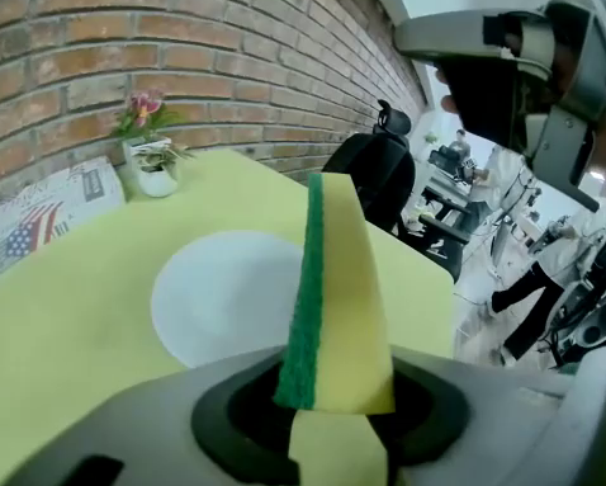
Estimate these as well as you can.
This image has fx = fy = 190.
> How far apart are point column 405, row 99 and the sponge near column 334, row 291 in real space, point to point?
about 1899 millimeters
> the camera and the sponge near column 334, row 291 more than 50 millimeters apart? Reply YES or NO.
YES
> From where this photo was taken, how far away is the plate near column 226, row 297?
about 157 millimeters
